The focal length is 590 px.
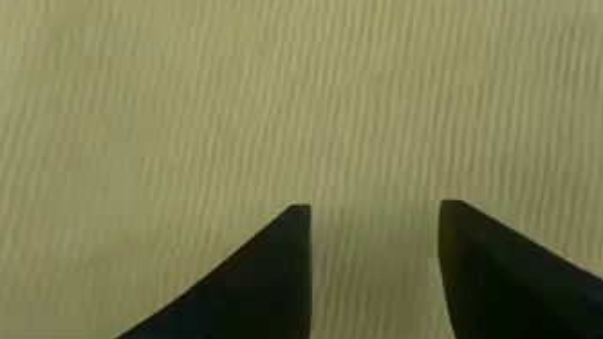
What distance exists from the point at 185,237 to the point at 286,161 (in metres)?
0.028

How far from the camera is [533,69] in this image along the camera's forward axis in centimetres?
12.3

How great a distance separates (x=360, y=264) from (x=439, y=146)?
30 millimetres

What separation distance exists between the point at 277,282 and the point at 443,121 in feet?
0.213

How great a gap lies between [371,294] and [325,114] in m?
0.039

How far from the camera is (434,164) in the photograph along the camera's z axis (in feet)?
0.404

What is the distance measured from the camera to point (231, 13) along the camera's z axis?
0.134 meters

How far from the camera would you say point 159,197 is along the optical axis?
0.132 meters

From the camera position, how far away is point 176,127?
13.2 centimetres

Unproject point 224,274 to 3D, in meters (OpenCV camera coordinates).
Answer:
(-0.010, 0.013, 0.077)

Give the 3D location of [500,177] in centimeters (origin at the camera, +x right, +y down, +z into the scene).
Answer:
(4.2, 0.2, 12.1)

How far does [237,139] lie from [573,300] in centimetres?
8.0

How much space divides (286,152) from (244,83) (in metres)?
0.019

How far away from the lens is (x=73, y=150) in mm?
135

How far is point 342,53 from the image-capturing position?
0.129m

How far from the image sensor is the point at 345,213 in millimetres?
125

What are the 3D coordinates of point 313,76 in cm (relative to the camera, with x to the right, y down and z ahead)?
(0.3, -2.1, 12.9)

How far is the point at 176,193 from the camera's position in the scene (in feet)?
0.430
